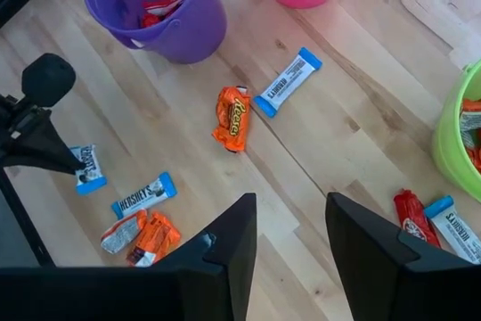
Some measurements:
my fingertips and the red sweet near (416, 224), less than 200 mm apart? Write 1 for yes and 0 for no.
0
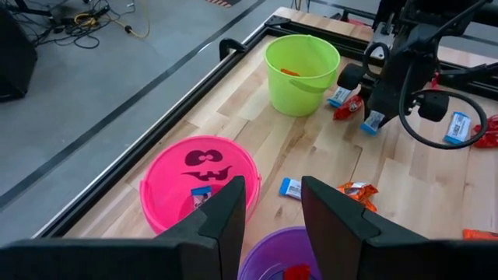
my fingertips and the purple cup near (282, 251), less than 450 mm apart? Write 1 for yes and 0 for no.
1
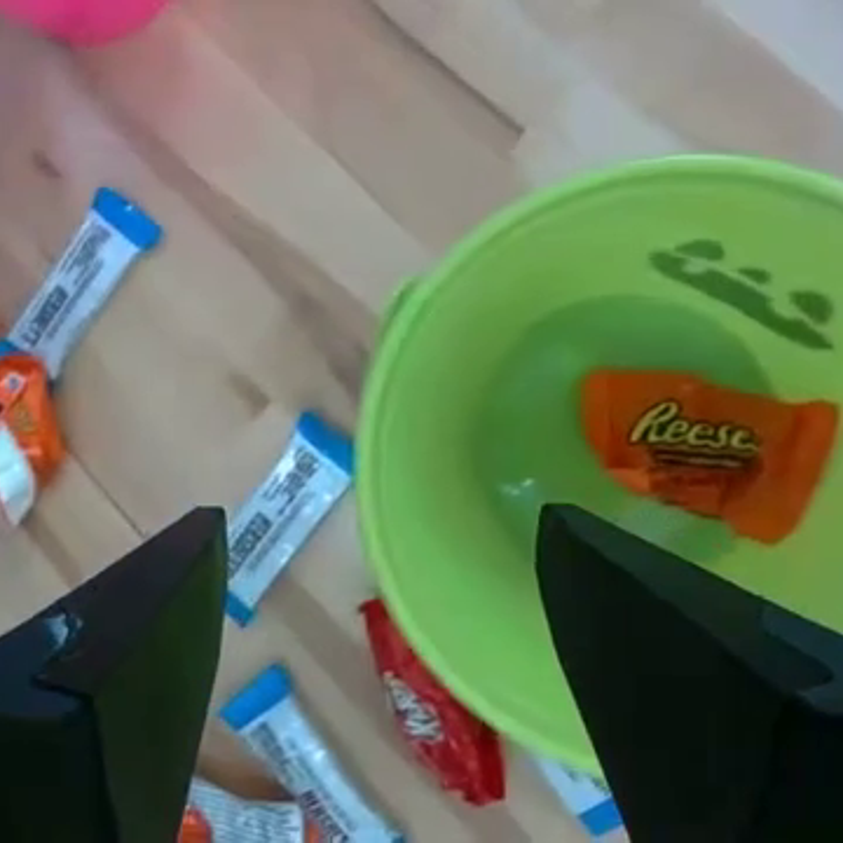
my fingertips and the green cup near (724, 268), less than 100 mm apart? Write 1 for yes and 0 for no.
0
